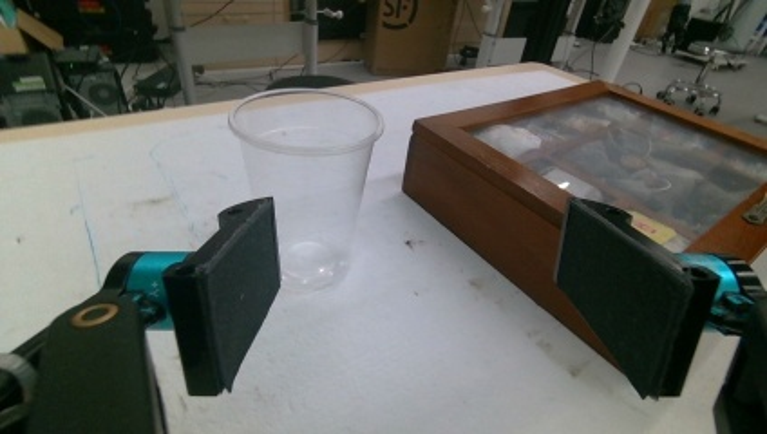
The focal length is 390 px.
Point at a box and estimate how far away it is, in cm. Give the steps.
Location: (407, 28)
Endpoints: (366, 37), (449, 37)
Size in the image = 449 - 366 = 83 px
True size: about 58.3 cm
Distance from the camera = focal length * true size / size in the image = 390 * 58.3 / 83 = 273.9 cm
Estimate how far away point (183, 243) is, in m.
0.241
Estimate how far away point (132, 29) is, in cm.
231.6
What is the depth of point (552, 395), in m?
0.188
